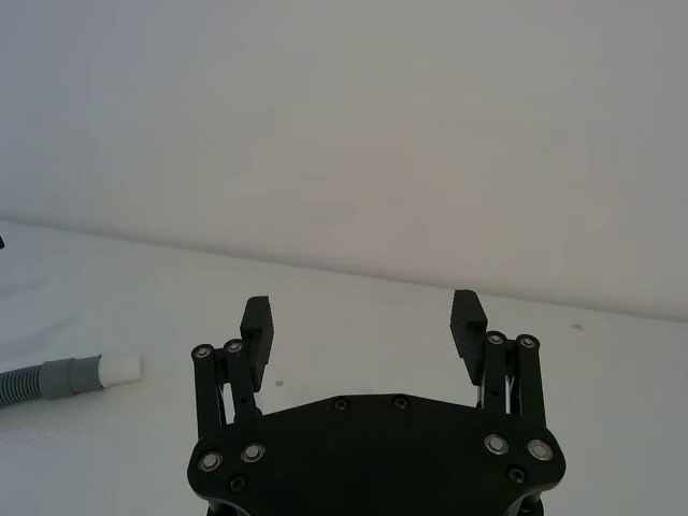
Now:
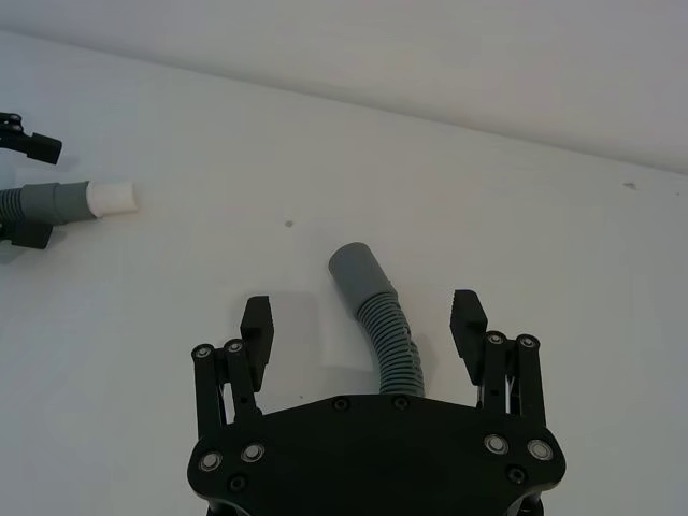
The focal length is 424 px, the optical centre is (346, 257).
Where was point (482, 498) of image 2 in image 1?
on the gripper
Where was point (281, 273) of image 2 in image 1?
hidden
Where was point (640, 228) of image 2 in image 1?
[584, 368]
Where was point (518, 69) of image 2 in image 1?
[461, 243]
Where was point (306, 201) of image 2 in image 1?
[293, 363]
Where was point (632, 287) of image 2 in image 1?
[585, 423]
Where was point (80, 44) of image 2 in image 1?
[98, 235]
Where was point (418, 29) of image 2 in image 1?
[379, 217]
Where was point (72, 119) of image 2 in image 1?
[87, 299]
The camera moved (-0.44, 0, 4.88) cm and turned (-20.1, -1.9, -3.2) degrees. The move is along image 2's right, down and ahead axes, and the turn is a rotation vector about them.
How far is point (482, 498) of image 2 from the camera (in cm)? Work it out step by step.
Same point in image 1: it moves with the camera, so can't triangulate
Depth ≈ 9.2 cm
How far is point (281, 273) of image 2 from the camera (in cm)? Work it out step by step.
Same point in image 1: hidden, so can't triangulate
Depth ≈ 25.0 cm
